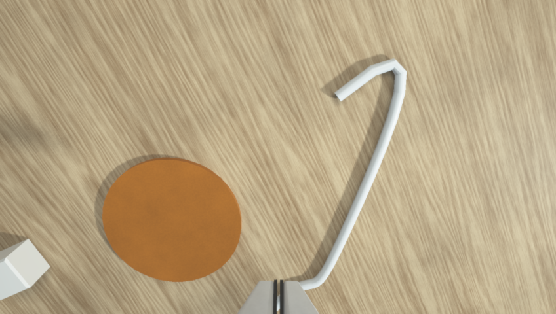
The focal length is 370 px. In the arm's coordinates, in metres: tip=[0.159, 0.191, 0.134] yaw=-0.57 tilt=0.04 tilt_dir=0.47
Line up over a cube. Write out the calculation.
Cube: pixel (20, 268)
Spot straight below the gripper: (276, 201)
Gap right in the picture: about -0.153 m
Gap up in the picture: about -0.035 m
Picture right, in the arm's axes = (cos(yaw), sin(yaw)) = (cos(-0.57), sin(-0.57)) = (0.842, -0.540)
Picture up, in the arm's axes = (-sin(yaw), cos(yaw)) = (0.540, 0.842)
Move = gap right * picture right + gap up * picture up = -0.153 * (0.842, -0.540) + (-0.035) * (0.540, 0.842) = (-0.148, 0.053) m
Target = tip + move = (0.159, 0.191) + (-0.148, 0.053) = (0.011, 0.244) m
Distance to move = sqrt((-0.148)^2 + 0.053^2) = 0.157 m
Already lined up (within 0.02 m)? 0.157 >= 0.02, so no
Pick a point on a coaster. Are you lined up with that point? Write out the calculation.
Coaster: pixel (172, 219)
Spot straight below the gripper: (276, 201)
Gap right in the picture: about -0.065 m
Gap up in the picture: about -0.010 m
Picture right, in the arm's axes = (cos(yaw), sin(yaw)) = (cos(-0.57), sin(-0.57)) = (0.842, -0.540)
Picture up, in the arm's axes = (-sin(yaw), cos(yaw)) = (0.540, 0.842)
Move = gap right * picture right + gap up * picture up = -0.065 * (0.842, -0.540) + (-0.010) * (0.540, 0.842) = (-0.060, 0.027) m
Target = tip + move = (0.159, 0.191) + (-0.060, 0.027) = (0.099, 0.218) m
Distance to move = sqrt((-0.060)^2 + 0.027^2) = 0.066 m
Lined up (within 0.02 m)? 0.066 >= 0.02, so no
